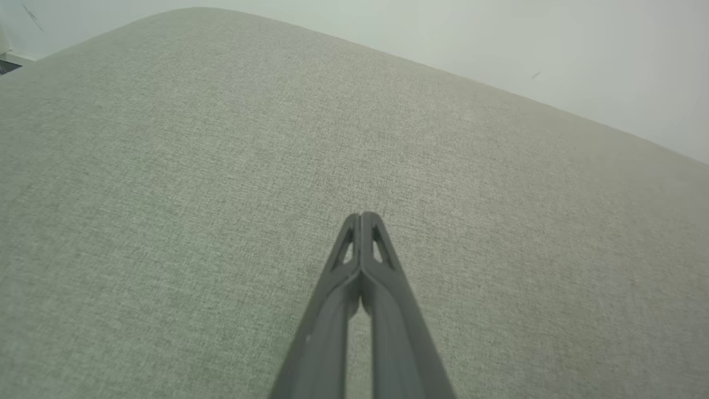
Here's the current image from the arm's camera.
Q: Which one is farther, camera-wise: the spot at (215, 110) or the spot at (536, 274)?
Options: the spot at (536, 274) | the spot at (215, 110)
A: the spot at (215, 110)
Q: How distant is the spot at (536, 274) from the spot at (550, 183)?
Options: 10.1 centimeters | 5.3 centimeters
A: 10.1 centimeters
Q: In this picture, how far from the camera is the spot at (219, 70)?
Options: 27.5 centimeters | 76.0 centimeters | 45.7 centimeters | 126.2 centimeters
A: 27.5 centimeters
